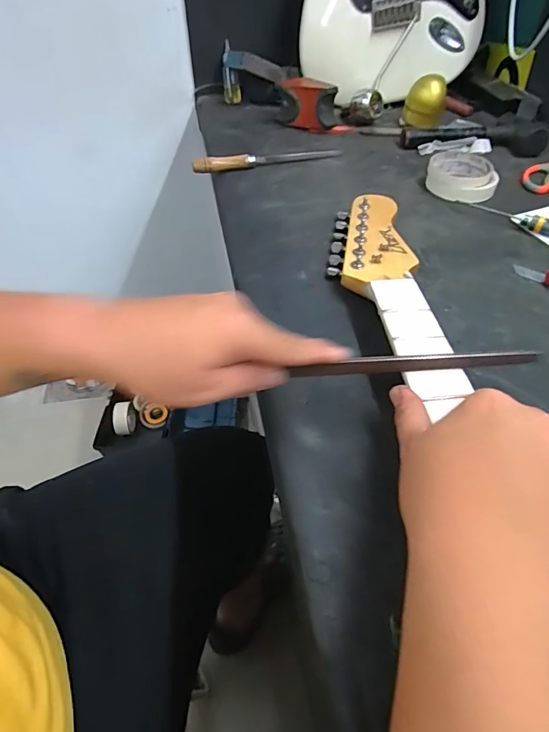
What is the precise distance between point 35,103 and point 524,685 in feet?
4.683

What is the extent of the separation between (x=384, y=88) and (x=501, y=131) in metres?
0.230

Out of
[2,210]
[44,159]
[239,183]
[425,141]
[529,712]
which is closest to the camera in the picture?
[529,712]

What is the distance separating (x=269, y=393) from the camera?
343mm

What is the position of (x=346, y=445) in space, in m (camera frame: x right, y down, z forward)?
(0.055, 0.061, 0.319)

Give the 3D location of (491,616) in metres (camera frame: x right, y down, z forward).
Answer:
(0.092, 0.106, 0.176)

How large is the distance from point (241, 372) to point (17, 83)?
123.2 cm

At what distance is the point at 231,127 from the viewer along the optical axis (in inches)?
29.40

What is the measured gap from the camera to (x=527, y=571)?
18.3 centimetres

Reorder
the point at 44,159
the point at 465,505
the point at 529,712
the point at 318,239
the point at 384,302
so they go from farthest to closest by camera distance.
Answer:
1. the point at 44,159
2. the point at 318,239
3. the point at 384,302
4. the point at 465,505
5. the point at 529,712

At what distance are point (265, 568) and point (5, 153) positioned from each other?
135.9 cm

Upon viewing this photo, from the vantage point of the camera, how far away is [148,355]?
0.837 feet

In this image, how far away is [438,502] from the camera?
0.220 m

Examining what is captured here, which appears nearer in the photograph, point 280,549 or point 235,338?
point 235,338

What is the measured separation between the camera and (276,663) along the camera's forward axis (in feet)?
2.879

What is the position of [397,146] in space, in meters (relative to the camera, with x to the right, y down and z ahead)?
(0.198, -0.354, 0.670)

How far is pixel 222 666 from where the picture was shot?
34.89 inches

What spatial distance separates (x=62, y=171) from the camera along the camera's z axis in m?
1.281

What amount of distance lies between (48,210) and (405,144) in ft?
3.972

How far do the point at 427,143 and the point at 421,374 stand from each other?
1.673ft

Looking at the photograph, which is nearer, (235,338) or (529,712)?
(529,712)

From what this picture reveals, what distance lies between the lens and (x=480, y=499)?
0.209 m

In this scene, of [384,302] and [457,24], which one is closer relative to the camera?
[384,302]
